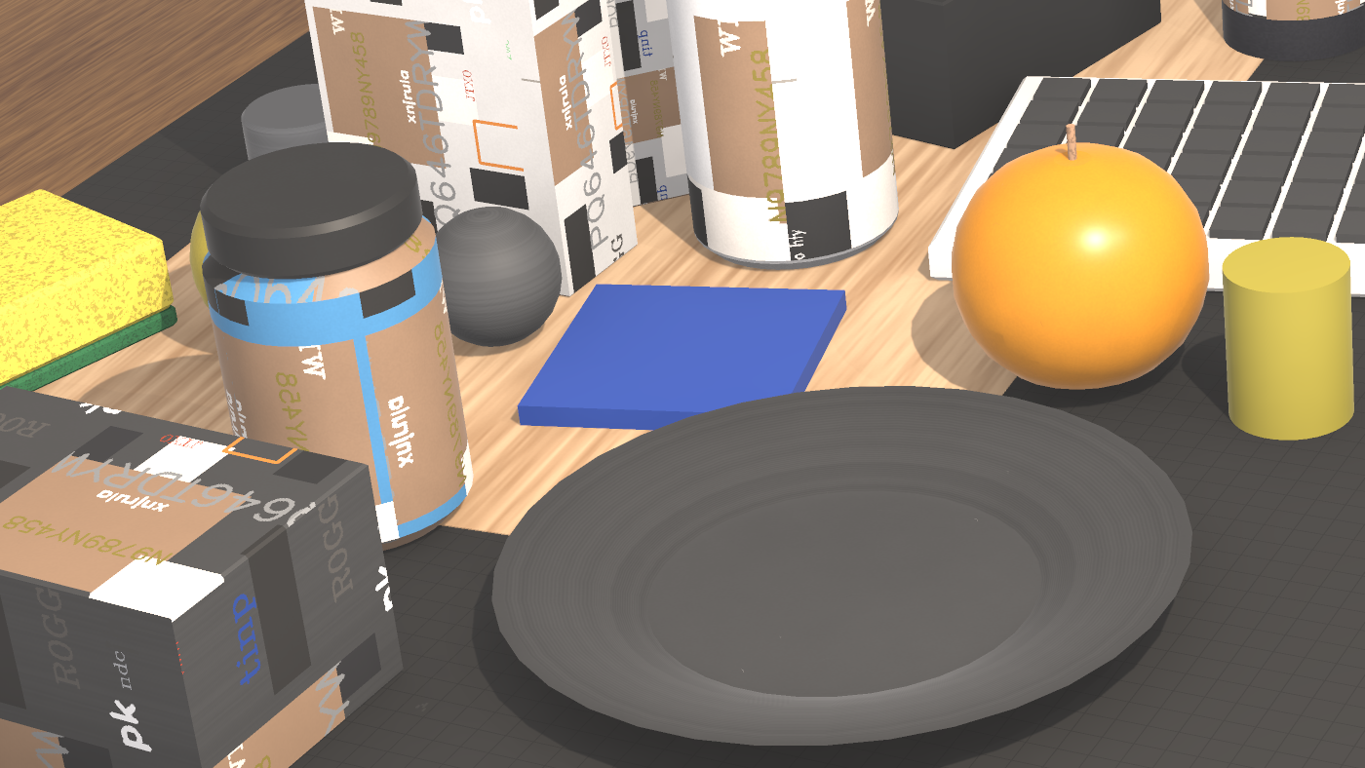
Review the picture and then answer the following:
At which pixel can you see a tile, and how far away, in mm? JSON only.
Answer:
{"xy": [680, 354], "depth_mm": 1071}

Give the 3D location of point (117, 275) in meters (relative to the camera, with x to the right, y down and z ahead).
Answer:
(-0.176, -0.034, 1.120)

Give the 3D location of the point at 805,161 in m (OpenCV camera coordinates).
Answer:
(0.038, -0.069, 1.108)

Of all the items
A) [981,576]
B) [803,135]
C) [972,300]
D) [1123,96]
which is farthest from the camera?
[1123,96]

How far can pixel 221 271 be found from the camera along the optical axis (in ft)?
3.183

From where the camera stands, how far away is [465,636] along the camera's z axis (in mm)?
953

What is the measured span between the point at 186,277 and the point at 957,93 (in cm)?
26.1

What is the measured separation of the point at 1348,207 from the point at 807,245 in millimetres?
166

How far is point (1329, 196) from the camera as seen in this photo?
1.093m

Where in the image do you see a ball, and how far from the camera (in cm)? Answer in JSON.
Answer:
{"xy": [497, 275], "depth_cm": 107.7}

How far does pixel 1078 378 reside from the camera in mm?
1014

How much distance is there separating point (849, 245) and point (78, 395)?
0.799 feet

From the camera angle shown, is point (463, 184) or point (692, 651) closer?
point (692, 651)

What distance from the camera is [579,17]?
1106mm

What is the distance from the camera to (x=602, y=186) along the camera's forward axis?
1.133 m

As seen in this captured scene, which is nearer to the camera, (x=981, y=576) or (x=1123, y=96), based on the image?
(x=981, y=576)

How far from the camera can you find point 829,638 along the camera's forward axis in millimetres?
924

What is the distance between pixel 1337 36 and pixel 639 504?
0.371 meters

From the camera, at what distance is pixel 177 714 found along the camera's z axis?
87.0 centimetres
